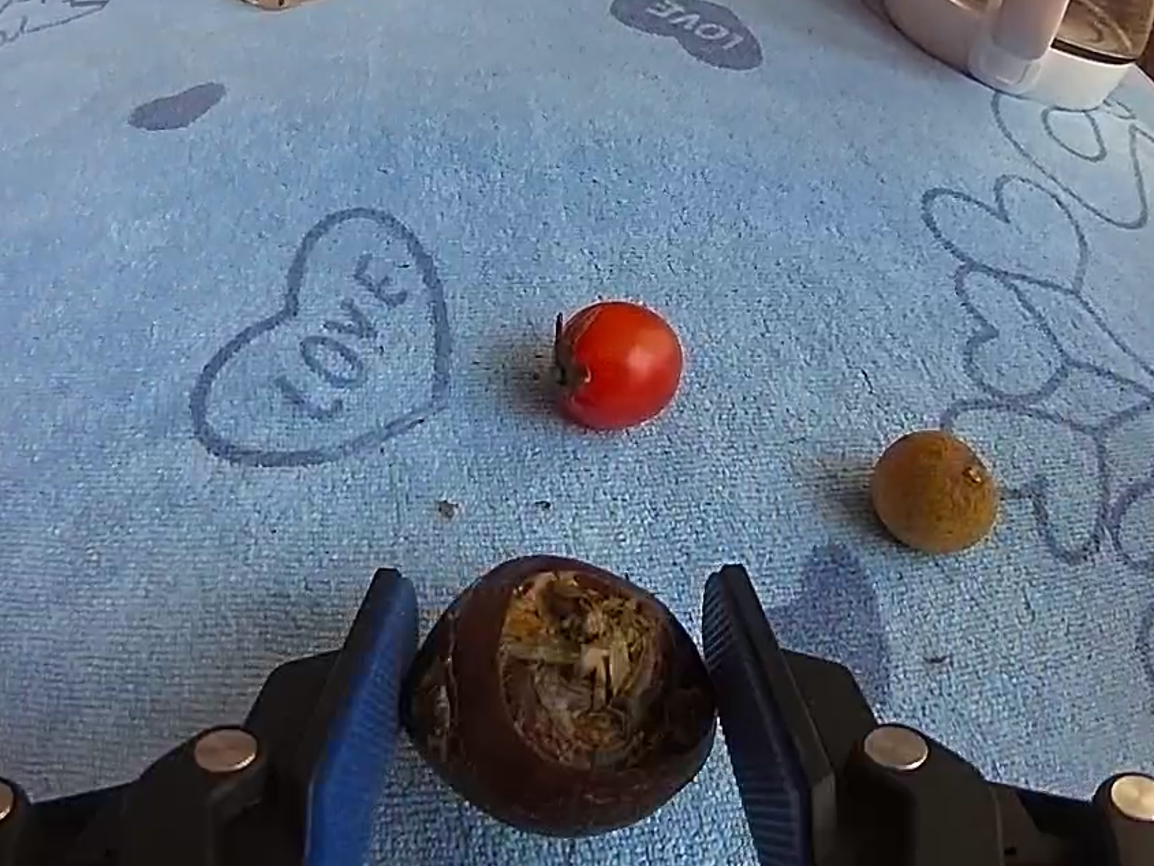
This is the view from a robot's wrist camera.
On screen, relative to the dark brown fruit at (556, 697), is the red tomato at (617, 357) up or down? up
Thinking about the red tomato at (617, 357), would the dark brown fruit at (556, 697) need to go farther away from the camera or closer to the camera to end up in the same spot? farther
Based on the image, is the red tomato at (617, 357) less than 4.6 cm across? yes
